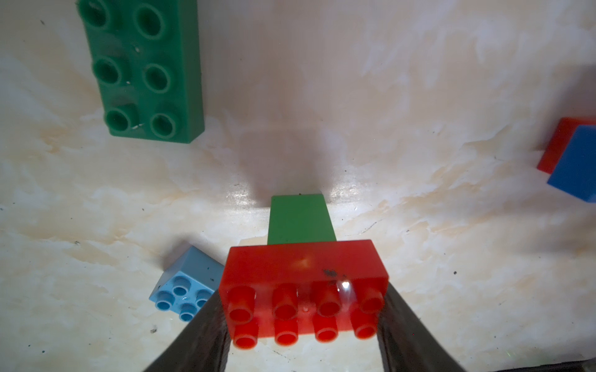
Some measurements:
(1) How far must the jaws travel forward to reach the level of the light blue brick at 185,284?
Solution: I'd say 21 mm.
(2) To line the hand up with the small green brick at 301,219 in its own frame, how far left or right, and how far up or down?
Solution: Go 1 mm right and 24 mm up.
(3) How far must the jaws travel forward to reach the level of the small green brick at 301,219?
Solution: I'd say 24 mm.
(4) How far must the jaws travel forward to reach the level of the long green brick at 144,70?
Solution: I'd say 21 mm.
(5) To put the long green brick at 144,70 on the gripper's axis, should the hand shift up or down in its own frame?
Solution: Shift up.
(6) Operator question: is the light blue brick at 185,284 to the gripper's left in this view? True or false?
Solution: True
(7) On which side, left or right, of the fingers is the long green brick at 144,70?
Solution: Left!
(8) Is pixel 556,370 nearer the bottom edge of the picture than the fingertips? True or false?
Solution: True.
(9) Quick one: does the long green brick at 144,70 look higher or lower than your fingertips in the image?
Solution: In the image, the long green brick at 144,70 appears higher than the fingertips.
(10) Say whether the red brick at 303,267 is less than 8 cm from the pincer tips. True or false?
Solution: True
